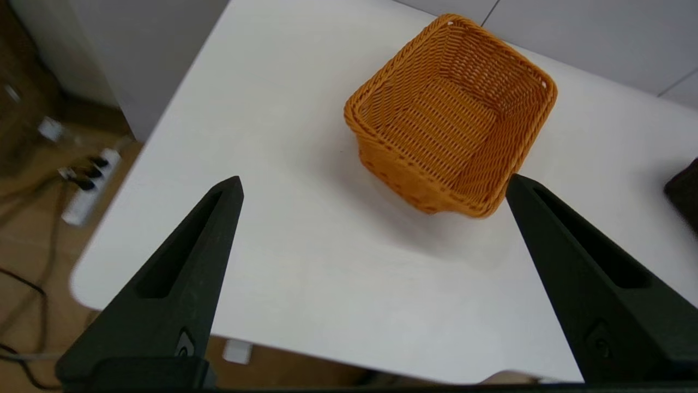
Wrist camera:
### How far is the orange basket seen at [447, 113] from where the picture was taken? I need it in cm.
50.8

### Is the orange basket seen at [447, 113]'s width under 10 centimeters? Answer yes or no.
no

